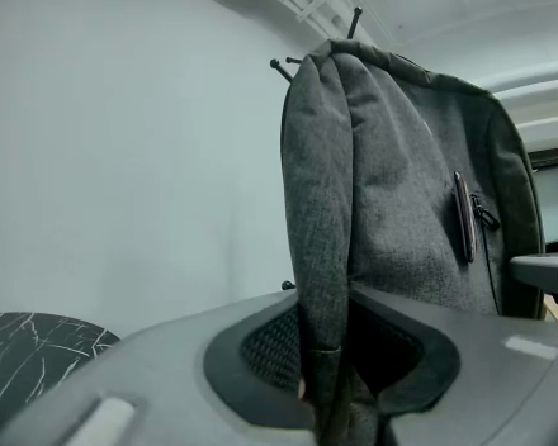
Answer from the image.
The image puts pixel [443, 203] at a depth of 11.3 cm.
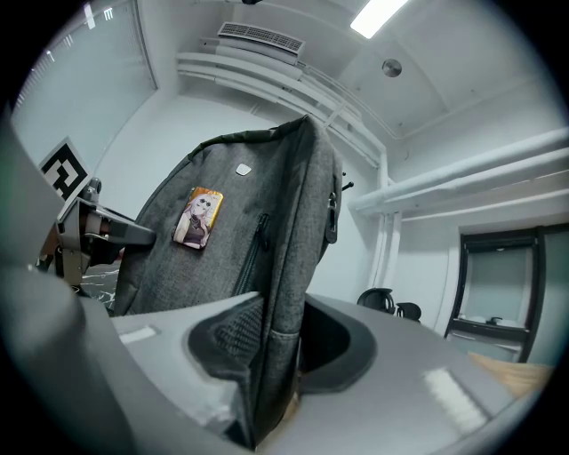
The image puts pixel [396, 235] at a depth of 124.5 cm.
